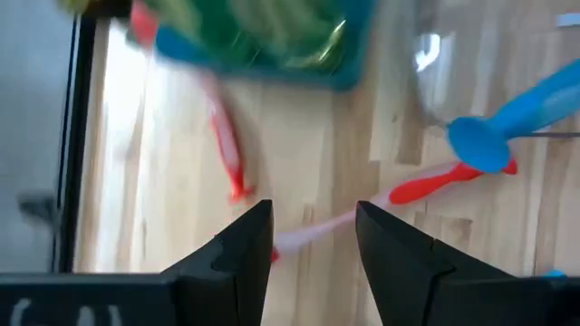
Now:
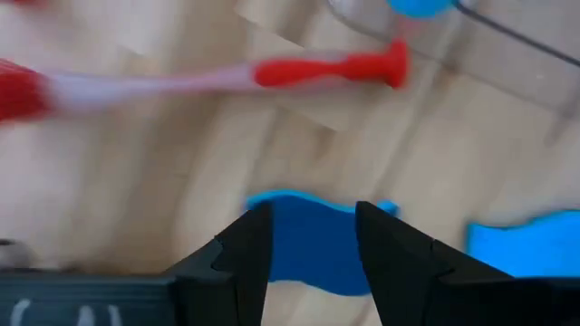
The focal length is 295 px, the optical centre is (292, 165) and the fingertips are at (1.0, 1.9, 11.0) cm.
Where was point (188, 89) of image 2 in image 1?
[348, 221]
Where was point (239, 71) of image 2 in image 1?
[379, 198]
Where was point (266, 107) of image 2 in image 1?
[407, 217]
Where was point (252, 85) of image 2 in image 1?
[391, 205]
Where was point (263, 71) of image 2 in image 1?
[396, 195]
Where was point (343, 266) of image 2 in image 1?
out of view
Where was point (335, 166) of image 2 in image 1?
[483, 249]
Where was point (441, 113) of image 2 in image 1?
[574, 177]
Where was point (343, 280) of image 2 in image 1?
out of view
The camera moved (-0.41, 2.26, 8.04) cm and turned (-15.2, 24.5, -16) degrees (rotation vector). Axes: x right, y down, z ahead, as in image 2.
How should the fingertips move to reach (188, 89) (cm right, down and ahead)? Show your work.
In image 1: (348, 221)
Lens distortion: small
Corrected for the turn = (348, 221) rotated by (15.2, -24.5, 16) degrees = (214, 137)
Disparity in y = 137 - 89 = 48 px
Pixels from centre = 137 - 165 = -28 px
Depth = (focal length * move down - pixels from centre * move ahead) / disparity = (295 * 2.26 - (-28) * 8.04) / 48 = (666.7 - (-225.12)) / 48 = 891.82 / 48 = 18.6 cm
Right of the camera = (x - centre x) * depth / focal length = (188 - 292) * 18.6 / 295 = -6.6 cm
Down from the camera = (y - centre y) * depth / focal length = (89 - 165) * 18.6 / 295 = -4.8 cm
Offset = (right, down, depth) - fingertips = (-6.6, -4.8, 18.6) - (1.0, 1.9, 11.0) = (-7.6, -6.7, 7.6) cm
Is that point where the fingertips would close? no
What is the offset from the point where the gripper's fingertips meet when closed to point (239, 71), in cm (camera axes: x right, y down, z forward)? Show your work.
In image 1: (379, 198)
Lens distortion: small
Corrected for the turn = (379, 198) rotated by (15.2, -24.5, 16) degrees = (250, 124)
Disparity in y = 124 - 71 = 53 px
Pixels from centre = 124 - 165 = -41 px
Depth = (focal length * move down - pixels from centre * move ahead) / disparity = (295 * 2.26 - (-41) * 8.04) / 53 = (666.7 - (-329.64)) / 53 = 996.34 / 53 = 18.8 cm
Right of the camera = (x - centre x) * depth / focal length = (239 - 292) * 18.8 / 295 = -3.4 cm
Down from the camera = (y - centre y) * depth / focal length = (71 - 165) * 18.8 / 295 = -6.0 cm
Offset = (right, down, depth) - fingertips = (-3.4, -6.0, 18.8) - (1.0, 1.9, 11.0) = (-4.4, -7.9, 7.8) cm
Is that point where the fingertips would close? no
